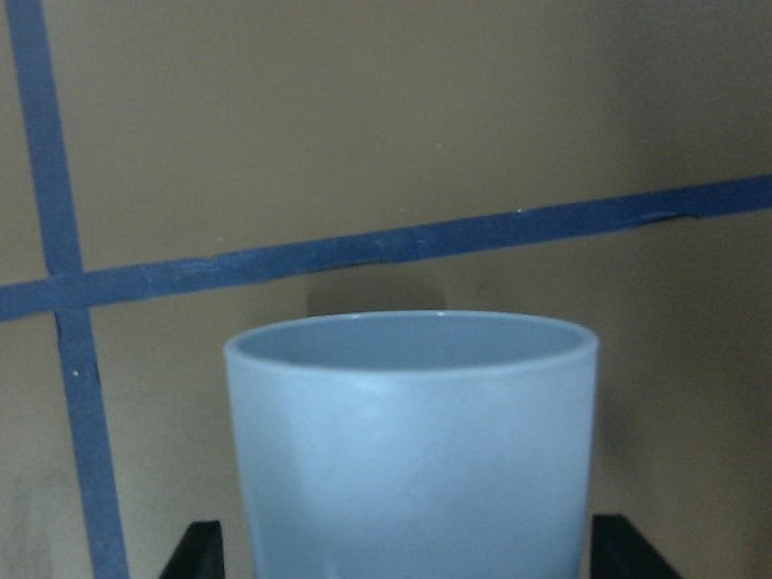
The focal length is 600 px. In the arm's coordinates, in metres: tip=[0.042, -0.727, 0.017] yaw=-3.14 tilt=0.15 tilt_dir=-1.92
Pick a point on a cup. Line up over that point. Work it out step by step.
Cup: at (414, 469)
Going straight down, the gripper lands at: (402, 531)
Offset right in the image ≈ -0.002 m
Offset up in the image ≈ 0.027 m
Image right, in the arm's axes = (cos(yaw), sin(yaw)) = (cos(-3.14), sin(-3.14)) = (-1.000, -0.002)
Image up, in the arm's axes = (-sin(yaw), cos(yaw)) = (0.002, -1.000)
Move = offset right × image right + offset up × image up = -0.002 × (-1.000, -0.002) + 0.027 × (0.002, -1.000) = (0.002, -0.027) m
Goal = tip + move = (0.042, -0.727) + (0.002, -0.027) = (0.044, -0.754) m
Distance to move = √(0.002² + (-0.027)²) = 0.027 m
Lined up to begin with (within 0.02 m)? 0.027 ≥ 0.02, so no
